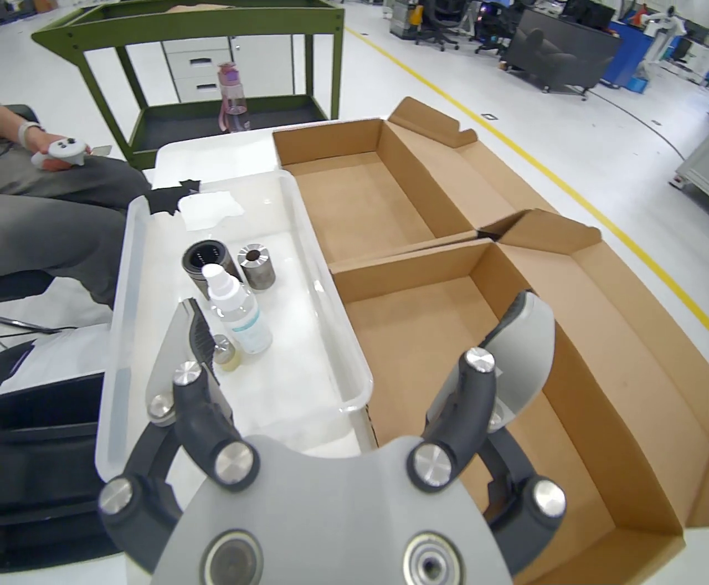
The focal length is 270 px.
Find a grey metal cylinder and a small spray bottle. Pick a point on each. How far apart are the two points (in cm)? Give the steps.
Grey metal cylinder: pixel (257, 266), depth ≈ 32.1 cm
Small spray bottle: pixel (240, 313), depth ≈ 24.0 cm
Gap across the image ≈ 4.8 cm
Depth gap = 32.1 - 24.0 = 8.1 cm
Distance = √(gap across the image² + depth gap²) = √(4.8² + 8.1²) = 9.4 cm
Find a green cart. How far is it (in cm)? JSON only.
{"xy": [207, 24], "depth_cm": 58.5}
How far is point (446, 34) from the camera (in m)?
3.48
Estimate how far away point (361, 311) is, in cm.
34.4
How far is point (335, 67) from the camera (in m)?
0.73
